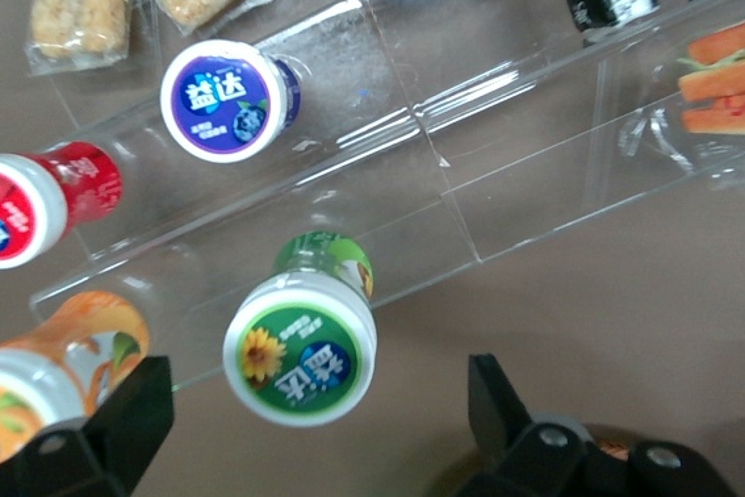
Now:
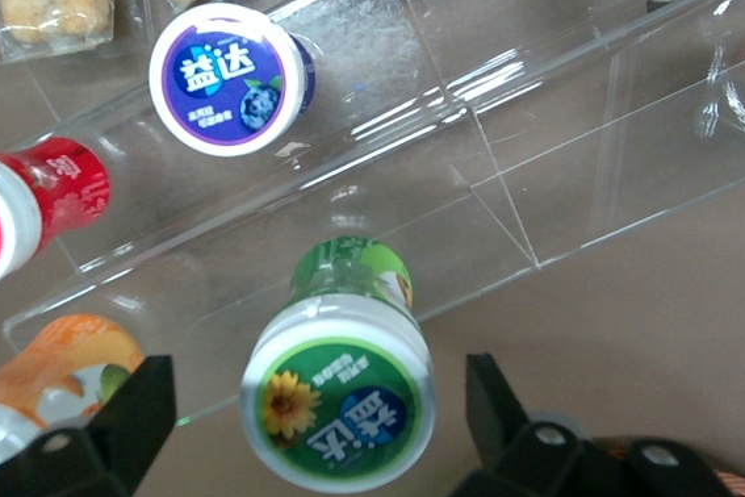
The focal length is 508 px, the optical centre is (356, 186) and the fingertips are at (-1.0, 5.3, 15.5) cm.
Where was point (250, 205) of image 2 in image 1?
[240, 204]
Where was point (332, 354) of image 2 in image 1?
[295, 315]
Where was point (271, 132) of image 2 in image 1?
[258, 143]
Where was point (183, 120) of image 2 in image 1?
[187, 132]
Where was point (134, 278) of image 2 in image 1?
[141, 262]
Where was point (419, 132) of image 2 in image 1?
[383, 145]
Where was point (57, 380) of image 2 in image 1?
[78, 340]
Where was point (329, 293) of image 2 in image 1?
[295, 271]
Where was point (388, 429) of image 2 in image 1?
[336, 375]
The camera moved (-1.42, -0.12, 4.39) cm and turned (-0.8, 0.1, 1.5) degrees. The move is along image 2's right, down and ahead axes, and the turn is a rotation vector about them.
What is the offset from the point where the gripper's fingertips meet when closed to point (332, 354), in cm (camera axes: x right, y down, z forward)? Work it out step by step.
In image 1: (295, 315)
Lens distortion: small
With the camera's turn undone = (295, 315) rotated by (0.8, -0.1, -1.5) degrees = (298, 309)
Parallax in y = 309 - 354 = -45 px
Pixels from centre = 309 - 186 = 123 px
Depth = (focal length * move down - pixels from centre * move ahead) / parallax = (508 * (-0.12) - 123 * 4.39) / (-45) = (-60.96 - 539.97) / (-45) = -600.93 / (-45) = 13.4 cm
Right of the camera = (x - centre x) * depth / focal length = (332 - 356) * 13.4 / 508 = -0.6 cm
Down from the camera = (y - centre y) * depth / focal length = (354 - 186) * 13.4 / 508 = 4.4 cm
From the fingertips = (right, down, depth) - fingertips = (-0.6, 4.4, 13.4) - (-1.0, 5.3, 15.5) = (0.4, -0.9, -2.1) cm
Would the fingertips close on that exact spot? maybe
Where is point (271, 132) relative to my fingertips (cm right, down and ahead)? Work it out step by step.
In image 1: (258, 143)
Lens distortion: small
With the camera's turn undone = (258, 143) rotated by (0.8, -0.1, -1.5) degrees = (256, 138)
Parallax in x = 256 - 271 = -15 px
Pixels from centre = 256 - 356 = -100 px
Depth = (focal length * move right - pixels from centre * move ahead) / parallax = (508 * (-1.42) - (-100) * 4.39) / (-15) = (-721.36 - (-439)) / (-15) = -282.36 / (-15) = 18.8 cm
Right of the camera = (x - centre x) * depth / focal length = (271 - 356) * 18.8 / 508 = -3.1 cm
Down from the camera = (y - centre y) * depth / focal length = (132 - 186) * 18.8 / 508 = -2.0 cm
From the fingertips = (right, down, depth) - fingertips = (-3.1, -2.0, 18.8) - (-1.0, 5.3, 15.5) = (-2.1, -7.3, 3.3) cm
Would the fingertips close on that exact spot? no
